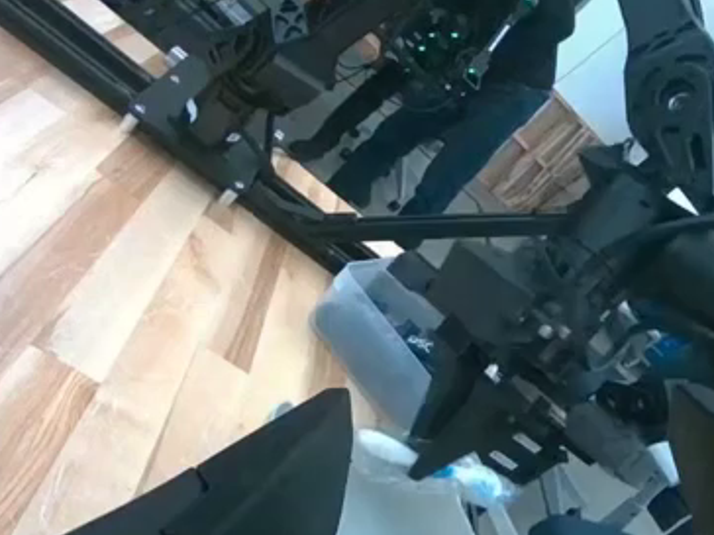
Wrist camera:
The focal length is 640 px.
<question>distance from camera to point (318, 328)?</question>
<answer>~23.8 inches</answer>
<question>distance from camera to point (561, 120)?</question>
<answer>~163.3 inches</answer>
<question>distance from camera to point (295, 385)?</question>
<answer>~20.8 inches</answer>
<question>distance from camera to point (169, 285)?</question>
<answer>~20.1 inches</answer>
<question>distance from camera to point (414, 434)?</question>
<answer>~14.3 inches</answer>
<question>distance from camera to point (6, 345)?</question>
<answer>~15.0 inches</answer>
